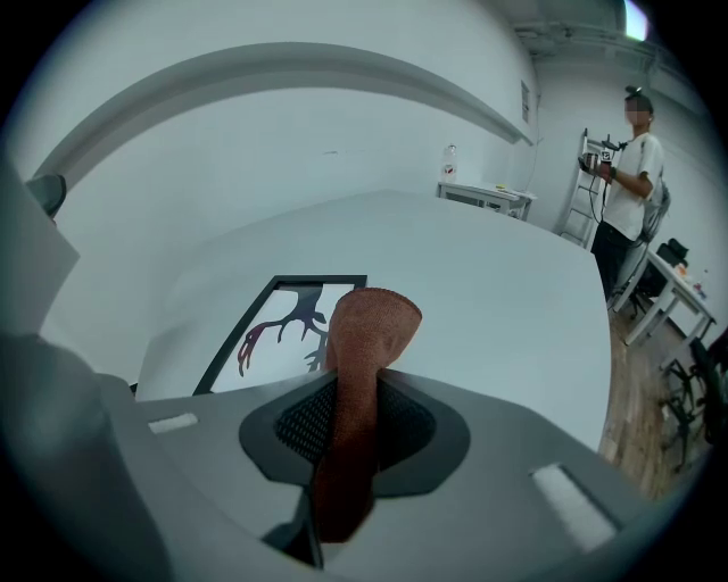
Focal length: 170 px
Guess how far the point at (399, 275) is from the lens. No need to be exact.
Approximately 24 centimeters.
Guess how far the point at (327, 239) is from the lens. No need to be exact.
Approximately 37 centimeters.
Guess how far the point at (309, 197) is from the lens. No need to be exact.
Approximately 76 centimeters.
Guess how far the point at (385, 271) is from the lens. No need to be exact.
Approximately 25 centimeters.
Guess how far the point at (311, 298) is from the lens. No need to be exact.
Approximately 22 centimeters.
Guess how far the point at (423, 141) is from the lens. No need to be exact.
Approximately 89 centimeters.
